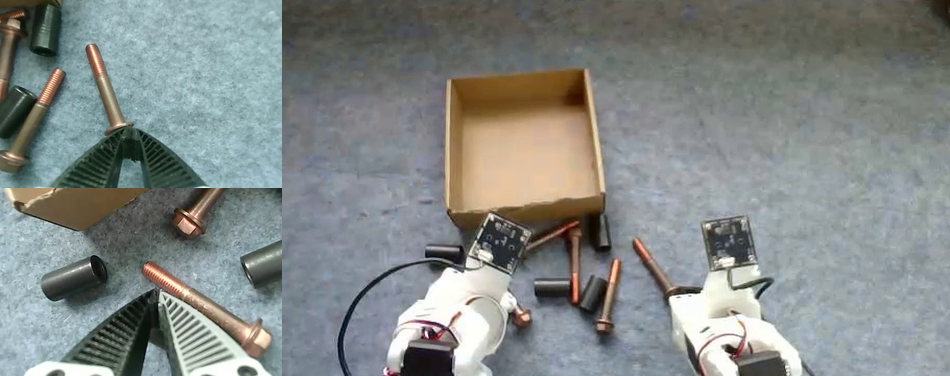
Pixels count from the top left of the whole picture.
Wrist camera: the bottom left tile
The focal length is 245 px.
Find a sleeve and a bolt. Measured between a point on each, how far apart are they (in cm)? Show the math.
Sleeve: pixel (74, 278), depth ≈ 13.7 cm
Bolt: pixel (204, 306), depth ≈ 12.7 cm
Gap across the image ≈ 7.2 cm
Depth gap = 13.7 − 12.7 = 1.0 cm
Distance = √(gap across the image² + depth gap²) = √(7.2² + 1.0²) = 7.3 cm
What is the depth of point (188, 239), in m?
0.141
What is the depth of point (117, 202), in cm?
14.1
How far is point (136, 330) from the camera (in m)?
0.100
